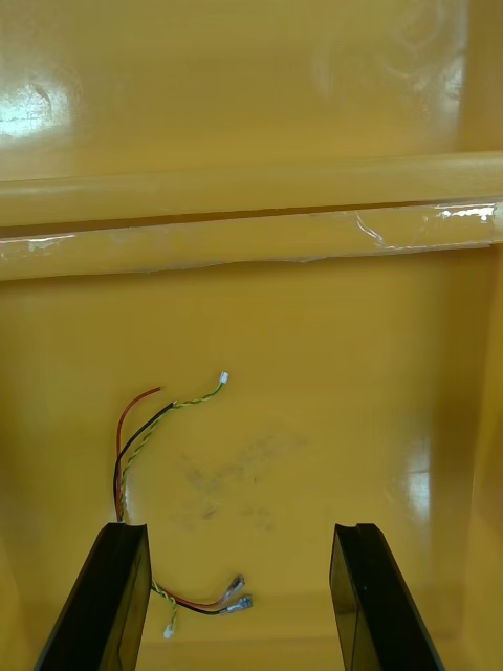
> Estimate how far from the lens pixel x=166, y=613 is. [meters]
0.282 m
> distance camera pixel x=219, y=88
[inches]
7.5 in
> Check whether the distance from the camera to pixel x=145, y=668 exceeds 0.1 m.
yes
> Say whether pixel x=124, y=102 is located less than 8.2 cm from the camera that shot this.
no
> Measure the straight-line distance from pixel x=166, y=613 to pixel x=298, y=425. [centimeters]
16.9 cm
